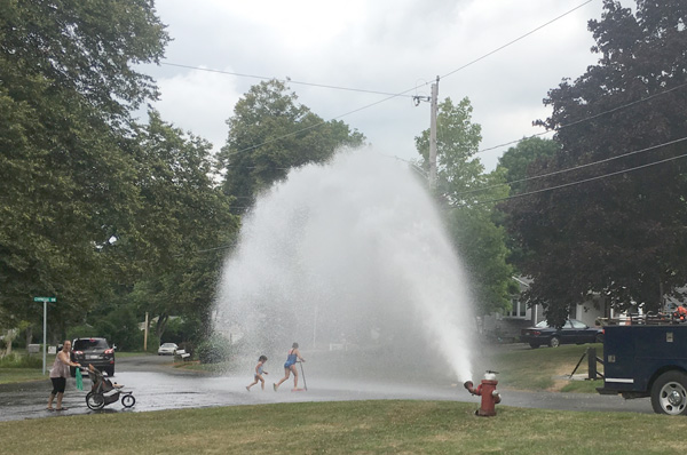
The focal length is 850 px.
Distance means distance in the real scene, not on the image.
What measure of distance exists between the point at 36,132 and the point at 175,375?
57.8 ft

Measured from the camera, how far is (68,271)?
32.4m

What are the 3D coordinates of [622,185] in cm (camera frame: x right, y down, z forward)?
(1035, -155, 3162)

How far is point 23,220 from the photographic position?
2209 centimetres

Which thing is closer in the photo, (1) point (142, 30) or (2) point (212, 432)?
(2) point (212, 432)

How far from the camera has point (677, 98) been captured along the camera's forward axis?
31266mm

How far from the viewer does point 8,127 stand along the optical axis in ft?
65.6

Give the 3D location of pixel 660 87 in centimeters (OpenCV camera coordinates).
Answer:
(1202, -533, 3234)

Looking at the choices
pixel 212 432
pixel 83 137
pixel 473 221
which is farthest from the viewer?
pixel 473 221

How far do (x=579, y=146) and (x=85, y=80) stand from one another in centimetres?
1922

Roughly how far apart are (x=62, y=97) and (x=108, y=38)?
2.86 meters

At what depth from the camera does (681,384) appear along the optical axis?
594 inches

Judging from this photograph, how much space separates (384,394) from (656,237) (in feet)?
43.2

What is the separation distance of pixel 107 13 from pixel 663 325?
1797 cm

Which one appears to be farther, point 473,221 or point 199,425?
point 473,221

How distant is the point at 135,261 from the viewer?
1180 inches

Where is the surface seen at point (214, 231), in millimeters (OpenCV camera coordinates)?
(-4713, 147, 31156)

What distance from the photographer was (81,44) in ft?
84.0

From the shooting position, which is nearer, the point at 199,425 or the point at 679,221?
the point at 199,425

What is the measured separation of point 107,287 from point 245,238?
12222 mm

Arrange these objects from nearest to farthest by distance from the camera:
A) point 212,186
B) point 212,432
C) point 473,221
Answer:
point 212,432 → point 212,186 → point 473,221

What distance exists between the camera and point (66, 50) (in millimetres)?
24734

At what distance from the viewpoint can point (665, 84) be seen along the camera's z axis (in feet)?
106
